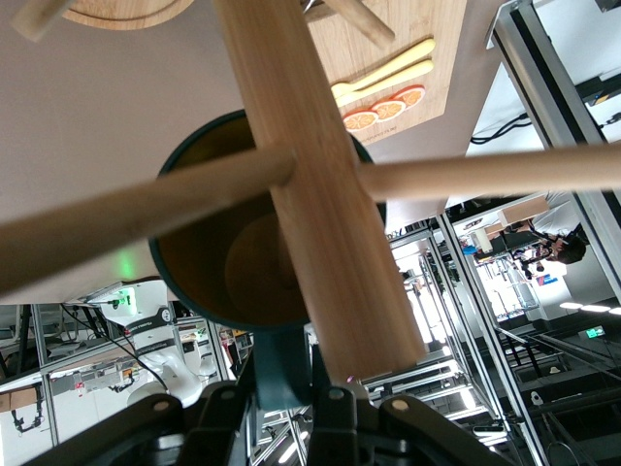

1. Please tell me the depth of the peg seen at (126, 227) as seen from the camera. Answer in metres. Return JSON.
{"result_m": 0.061}
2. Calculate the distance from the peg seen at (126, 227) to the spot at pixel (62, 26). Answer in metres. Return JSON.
{"result_m": 0.328}
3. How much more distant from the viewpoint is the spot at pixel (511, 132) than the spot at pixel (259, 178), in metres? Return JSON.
{"result_m": 0.800}
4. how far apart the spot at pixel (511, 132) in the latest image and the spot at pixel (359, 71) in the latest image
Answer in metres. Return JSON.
{"result_m": 0.603}
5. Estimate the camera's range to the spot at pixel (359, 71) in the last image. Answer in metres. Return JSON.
{"result_m": 0.446}
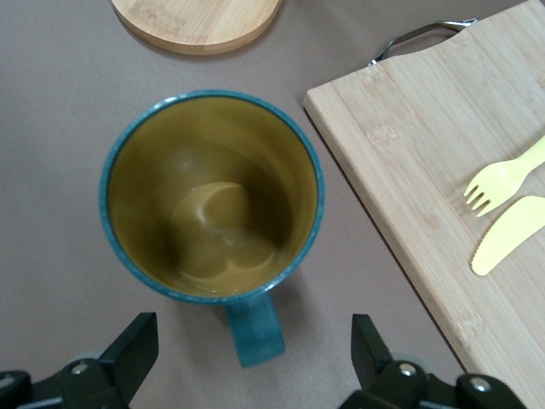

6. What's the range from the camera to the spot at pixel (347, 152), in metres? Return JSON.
{"result_m": 0.224}
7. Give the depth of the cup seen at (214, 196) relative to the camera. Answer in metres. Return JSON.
{"result_m": 0.212}
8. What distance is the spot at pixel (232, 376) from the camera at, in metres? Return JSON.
{"result_m": 0.189}
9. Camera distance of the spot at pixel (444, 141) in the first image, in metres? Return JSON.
{"result_m": 0.801}
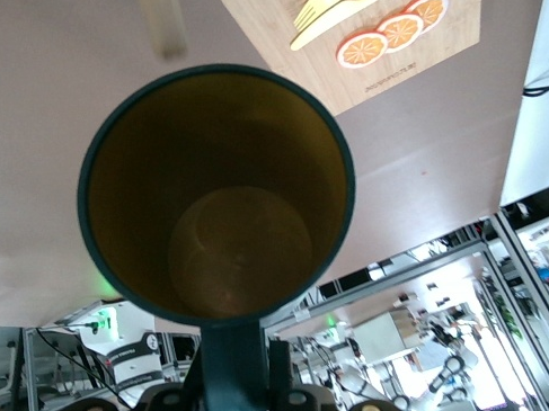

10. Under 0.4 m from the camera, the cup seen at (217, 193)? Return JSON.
{"result": true}
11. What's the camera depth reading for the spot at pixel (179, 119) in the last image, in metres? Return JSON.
{"result_m": 0.150}
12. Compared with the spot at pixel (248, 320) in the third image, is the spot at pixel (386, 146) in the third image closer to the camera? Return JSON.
{"result": false}
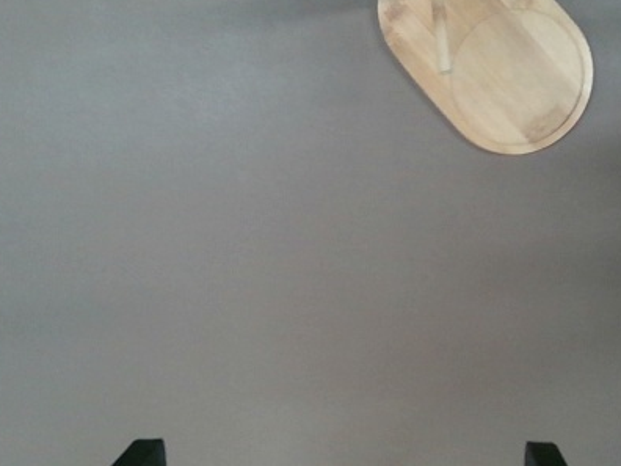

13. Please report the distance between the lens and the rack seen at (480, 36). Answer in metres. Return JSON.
{"result_m": 0.532}
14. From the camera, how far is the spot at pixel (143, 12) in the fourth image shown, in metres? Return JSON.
{"result_m": 0.582}
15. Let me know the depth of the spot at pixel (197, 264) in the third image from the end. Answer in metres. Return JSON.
{"result_m": 0.203}
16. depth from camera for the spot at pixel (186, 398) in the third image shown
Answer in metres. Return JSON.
{"result_m": 0.117}
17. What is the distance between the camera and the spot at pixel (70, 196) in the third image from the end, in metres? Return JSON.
{"result_m": 0.210}
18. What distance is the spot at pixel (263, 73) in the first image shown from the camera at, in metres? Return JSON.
{"result_m": 0.095}
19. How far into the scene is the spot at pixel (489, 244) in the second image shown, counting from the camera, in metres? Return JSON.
{"result_m": 0.212}
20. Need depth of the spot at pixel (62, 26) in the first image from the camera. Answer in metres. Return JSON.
{"result_m": 0.292}
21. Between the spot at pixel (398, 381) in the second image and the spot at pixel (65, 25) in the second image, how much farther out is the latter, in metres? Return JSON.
{"result_m": 0.148}
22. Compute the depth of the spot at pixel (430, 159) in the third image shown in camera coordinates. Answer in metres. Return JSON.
{"result_m": 0.891}
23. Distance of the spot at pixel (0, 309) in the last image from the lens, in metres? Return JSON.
{"result_m": 0.664}
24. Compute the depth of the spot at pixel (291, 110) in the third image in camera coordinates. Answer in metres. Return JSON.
{"result_m": 0.140}
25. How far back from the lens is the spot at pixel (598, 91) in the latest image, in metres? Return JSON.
{"result_m": 0.533}
